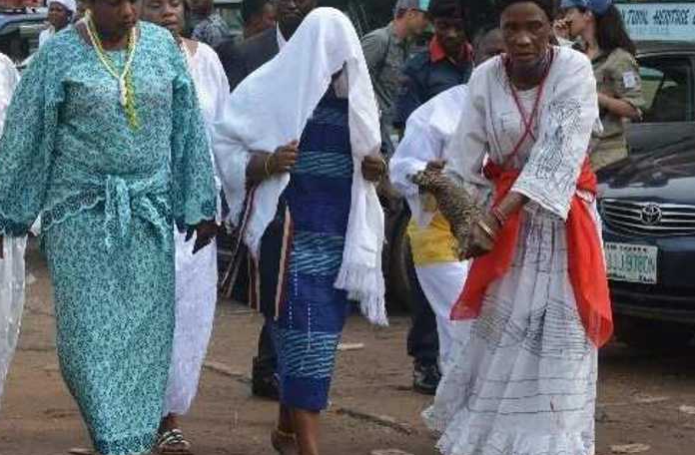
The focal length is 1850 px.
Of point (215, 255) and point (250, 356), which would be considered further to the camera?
point (250, 356)

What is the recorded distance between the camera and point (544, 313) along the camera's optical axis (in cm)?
620

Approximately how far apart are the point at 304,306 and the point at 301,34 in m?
1.00

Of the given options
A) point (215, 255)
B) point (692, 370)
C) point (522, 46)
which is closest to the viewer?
point (522, 46)

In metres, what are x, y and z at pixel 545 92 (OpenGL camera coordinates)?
(0.67, 0.46, -6.24)

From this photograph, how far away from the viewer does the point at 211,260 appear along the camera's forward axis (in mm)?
7692

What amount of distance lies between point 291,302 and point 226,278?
18.0 inches

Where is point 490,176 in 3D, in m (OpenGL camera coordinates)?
(0.50, 0.18, -6.44)

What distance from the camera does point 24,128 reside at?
660cm

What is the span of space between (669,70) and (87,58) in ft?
19.8

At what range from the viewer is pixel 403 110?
27.4 feet

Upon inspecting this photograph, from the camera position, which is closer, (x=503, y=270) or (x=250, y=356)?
(x=503, y=270)

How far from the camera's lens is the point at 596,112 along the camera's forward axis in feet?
20.5

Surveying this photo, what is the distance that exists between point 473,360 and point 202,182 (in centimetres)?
123

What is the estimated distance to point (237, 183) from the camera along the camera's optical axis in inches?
275

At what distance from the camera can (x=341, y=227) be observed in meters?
6.90

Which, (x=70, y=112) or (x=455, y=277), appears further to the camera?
(x=455, y=277)

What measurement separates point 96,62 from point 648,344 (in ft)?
14.8

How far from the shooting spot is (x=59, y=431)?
7.90 meters

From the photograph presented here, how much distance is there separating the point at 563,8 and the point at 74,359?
364 centimetres

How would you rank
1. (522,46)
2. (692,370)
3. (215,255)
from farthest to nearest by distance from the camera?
(692,370), (215,255), (522,46)

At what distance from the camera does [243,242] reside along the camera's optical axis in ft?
23.0

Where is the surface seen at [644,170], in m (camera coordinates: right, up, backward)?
(1.53, 0.29, -9.48)
